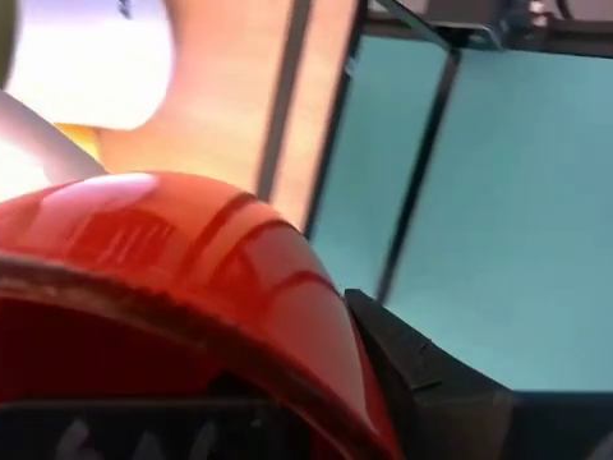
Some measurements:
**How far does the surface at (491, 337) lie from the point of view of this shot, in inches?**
12.1

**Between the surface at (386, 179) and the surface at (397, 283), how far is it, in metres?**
0.087

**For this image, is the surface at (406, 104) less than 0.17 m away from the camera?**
no

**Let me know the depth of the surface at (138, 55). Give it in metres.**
0.244

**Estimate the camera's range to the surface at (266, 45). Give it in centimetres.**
21.7

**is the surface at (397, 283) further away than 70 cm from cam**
no

